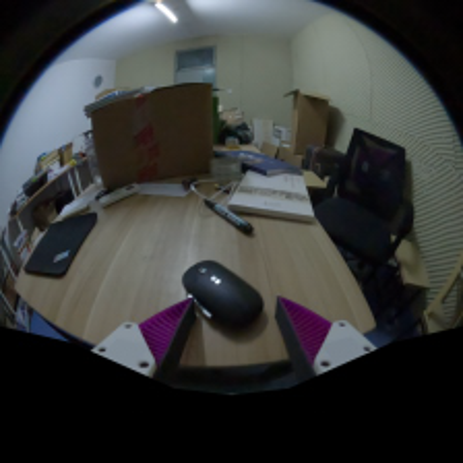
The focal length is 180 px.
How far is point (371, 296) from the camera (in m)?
0.82
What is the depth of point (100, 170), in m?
0.47
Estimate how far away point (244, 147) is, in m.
0.93
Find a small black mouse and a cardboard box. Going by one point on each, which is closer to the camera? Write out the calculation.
Small black mouse: at (230, 300), depth ≈ 17.2 cm
Cardboard box: at (164, 133), depth ≈ 45.9 cm
Depths: 17.2 < 45.9
Closer: small black mouse
